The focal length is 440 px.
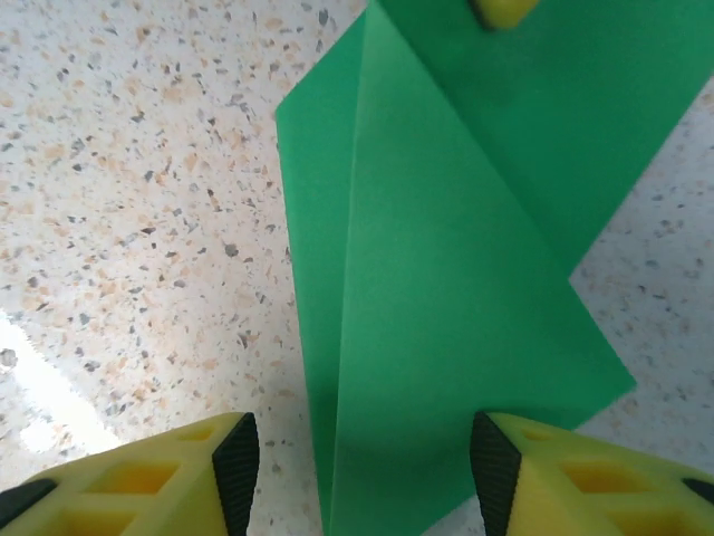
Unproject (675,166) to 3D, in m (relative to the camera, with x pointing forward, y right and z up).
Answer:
(0.133, 0.097, 0.032)

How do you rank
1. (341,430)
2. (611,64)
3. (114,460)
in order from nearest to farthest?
1. (114,460)
2. (341,430)
3. (611,64)

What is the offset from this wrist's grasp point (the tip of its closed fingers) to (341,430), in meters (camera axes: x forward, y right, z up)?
(0.015, -0.006, -0.004)

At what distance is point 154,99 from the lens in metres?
0.122

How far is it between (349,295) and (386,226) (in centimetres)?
1.9

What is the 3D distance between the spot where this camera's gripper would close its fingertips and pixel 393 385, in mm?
18

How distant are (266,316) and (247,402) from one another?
2.3 centimetres

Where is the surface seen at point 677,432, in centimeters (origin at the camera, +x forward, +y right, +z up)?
(12.3, 9.1, -4.6)

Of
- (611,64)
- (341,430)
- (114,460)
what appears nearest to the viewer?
(114,460)

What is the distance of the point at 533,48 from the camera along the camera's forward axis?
0.420ft

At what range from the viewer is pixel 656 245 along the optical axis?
0.424ft

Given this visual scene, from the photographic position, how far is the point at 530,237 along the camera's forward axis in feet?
0.366

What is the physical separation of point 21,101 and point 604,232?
170 mm

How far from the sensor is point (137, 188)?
119 millimetres

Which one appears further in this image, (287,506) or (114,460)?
(287,506)

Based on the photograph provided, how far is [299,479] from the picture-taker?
114mm

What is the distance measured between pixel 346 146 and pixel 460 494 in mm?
97

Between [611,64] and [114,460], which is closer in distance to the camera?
[114,460]

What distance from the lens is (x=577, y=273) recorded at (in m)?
0.126

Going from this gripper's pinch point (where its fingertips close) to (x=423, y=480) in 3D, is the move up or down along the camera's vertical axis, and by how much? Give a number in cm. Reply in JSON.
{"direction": "down", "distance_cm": 1.8}

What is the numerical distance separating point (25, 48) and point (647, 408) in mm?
203

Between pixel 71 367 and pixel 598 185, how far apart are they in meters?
0.155

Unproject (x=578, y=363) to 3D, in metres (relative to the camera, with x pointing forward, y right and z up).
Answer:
(0.112, 0.057, -0.023)

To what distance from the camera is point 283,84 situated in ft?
0.413

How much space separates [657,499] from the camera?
5.7 centimetres

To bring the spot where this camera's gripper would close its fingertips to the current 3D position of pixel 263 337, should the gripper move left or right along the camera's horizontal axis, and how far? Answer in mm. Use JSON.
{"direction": "left", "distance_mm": 27}
